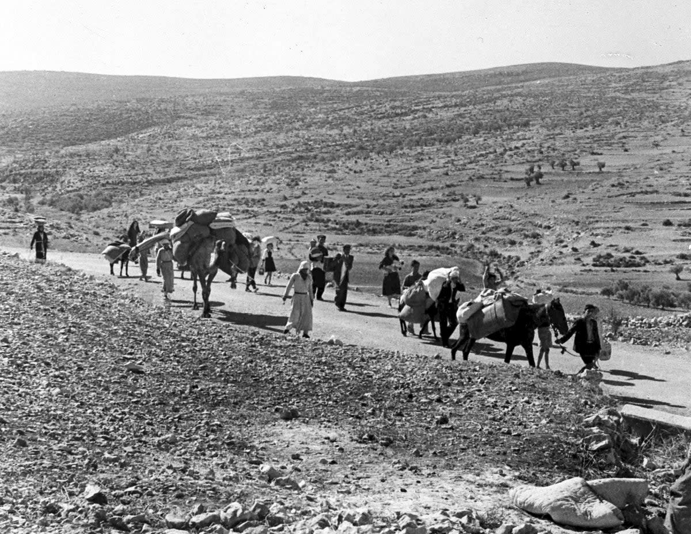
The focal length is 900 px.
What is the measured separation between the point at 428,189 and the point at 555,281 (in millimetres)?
20400

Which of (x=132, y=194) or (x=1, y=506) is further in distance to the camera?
(x=132, y=194)

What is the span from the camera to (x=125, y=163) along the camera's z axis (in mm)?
66375

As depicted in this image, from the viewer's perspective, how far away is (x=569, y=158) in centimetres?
5466

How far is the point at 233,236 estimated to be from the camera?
19.4m

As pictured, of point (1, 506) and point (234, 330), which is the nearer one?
point (1, 506)

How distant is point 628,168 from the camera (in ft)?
167

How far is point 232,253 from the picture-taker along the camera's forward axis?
19578mm

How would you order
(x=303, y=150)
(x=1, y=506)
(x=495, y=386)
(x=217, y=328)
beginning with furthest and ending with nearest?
1. (x=303, y=150)
2. (x=217, y=328)
3. (x=495, y=386)
4. (x=1, y=506)

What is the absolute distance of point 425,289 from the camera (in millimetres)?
18312

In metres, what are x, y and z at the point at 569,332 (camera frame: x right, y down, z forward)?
(3.76, 1.10, 15.07)

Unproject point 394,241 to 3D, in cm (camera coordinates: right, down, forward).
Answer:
(214, -110, 3938)

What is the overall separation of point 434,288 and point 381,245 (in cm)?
2099

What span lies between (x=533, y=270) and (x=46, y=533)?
2774 cm

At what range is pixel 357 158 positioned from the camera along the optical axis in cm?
6131

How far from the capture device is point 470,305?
1470 cm

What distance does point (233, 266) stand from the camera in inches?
794

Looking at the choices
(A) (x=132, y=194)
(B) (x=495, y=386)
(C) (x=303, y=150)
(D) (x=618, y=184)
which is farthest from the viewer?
(C) (x=303, y=150)

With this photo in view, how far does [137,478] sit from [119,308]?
9.04m

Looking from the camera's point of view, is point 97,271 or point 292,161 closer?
point 97,271

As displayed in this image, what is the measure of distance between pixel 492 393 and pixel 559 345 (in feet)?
16.1

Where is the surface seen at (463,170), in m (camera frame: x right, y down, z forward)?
(7.19, -5.90, 54.44)

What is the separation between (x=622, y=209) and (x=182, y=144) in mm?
41581
